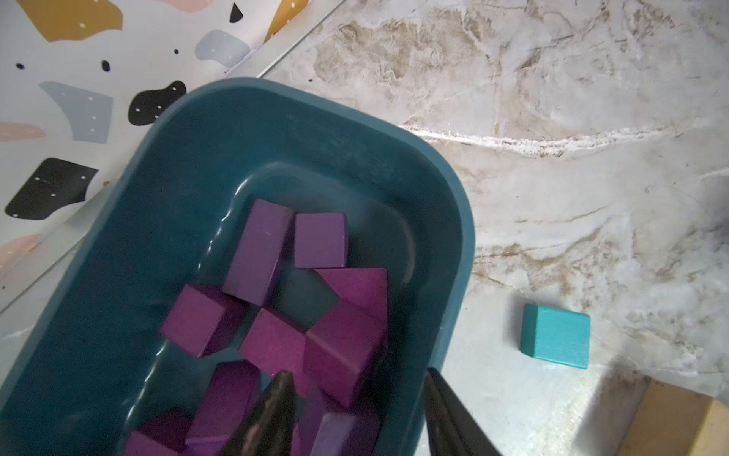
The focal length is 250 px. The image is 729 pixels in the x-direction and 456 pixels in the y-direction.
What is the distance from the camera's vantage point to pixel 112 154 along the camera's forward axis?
0.663 feet

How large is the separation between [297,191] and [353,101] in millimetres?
79

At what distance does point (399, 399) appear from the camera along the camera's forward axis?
11.2 cm

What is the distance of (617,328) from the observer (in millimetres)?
158

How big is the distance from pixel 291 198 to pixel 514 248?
0.503 feet

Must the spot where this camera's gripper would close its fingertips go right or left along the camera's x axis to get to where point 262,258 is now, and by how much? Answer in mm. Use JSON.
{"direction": "left", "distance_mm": 59}

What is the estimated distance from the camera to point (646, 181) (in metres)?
0.175

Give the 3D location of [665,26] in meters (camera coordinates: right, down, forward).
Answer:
(0.234, -0.150, 0.197)

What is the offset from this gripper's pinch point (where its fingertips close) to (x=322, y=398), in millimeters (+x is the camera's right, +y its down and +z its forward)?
(-18, 20, 24)

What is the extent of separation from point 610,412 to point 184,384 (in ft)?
0.842

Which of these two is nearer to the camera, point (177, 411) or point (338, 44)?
point (177, 411)

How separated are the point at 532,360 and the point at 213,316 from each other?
0.189 metres

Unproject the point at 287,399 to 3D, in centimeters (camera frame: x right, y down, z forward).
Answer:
(-2.3, 4.9, 8.2)

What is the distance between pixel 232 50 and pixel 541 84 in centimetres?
25.2

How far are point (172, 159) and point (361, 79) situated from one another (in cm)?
14.1

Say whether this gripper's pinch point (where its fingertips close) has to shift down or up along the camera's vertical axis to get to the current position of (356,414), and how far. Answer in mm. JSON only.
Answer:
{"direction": "down", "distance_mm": 25}

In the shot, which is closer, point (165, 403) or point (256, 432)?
point (256, 432)

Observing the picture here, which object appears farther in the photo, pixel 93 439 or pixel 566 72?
pixel 566 72

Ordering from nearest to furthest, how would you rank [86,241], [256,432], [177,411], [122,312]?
[256,432], [86,241], [122,312], [177,411]

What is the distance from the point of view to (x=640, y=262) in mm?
165

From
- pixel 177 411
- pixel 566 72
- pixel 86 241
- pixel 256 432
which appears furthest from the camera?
pixel 566 72

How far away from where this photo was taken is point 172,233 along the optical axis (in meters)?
0.149

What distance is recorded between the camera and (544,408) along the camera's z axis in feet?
0.493

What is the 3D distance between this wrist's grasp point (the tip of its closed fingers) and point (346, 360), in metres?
0.021

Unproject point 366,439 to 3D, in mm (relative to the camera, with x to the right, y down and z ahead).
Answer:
(3, 86, 116)

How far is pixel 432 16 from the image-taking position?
0.680ft

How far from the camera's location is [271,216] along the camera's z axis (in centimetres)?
16.1
